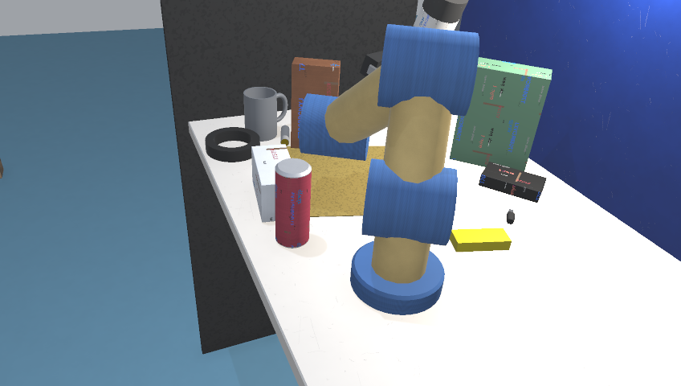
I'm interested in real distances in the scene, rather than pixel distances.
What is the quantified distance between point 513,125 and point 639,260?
326 millimetres

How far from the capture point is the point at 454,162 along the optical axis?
1.074 metres

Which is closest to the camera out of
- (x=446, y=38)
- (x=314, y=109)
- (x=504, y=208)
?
(x=446, y=38)

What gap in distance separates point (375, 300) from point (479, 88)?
50.2cm

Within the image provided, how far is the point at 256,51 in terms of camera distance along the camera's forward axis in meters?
1.303

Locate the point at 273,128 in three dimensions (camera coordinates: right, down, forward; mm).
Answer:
(-142, -137, 1102)

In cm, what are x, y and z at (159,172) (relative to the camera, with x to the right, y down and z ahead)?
(-95.5, -10.8, 274.9)

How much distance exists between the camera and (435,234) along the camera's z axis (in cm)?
64.0

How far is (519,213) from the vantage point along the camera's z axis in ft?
3.049

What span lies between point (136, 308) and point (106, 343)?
0.581ft

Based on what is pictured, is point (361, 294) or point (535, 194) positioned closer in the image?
point (361, 294)

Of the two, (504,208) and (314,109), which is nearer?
(314,109)

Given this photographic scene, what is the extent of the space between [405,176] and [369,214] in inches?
2.51

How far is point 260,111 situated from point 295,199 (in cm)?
37.0

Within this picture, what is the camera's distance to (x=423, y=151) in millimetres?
627

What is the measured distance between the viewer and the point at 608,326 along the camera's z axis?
707 mm

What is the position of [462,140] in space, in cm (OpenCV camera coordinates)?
(24.6, -10.7, 105.6)

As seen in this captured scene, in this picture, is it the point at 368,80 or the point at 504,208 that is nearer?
the point at 368,80

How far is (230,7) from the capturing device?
1.222 meters

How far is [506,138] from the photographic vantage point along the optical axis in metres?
1.021

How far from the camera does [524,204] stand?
955 millimetres

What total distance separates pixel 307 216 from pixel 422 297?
0.694ft

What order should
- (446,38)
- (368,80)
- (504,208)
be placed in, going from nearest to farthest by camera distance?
(446,38) < (368,80) < (504,208)
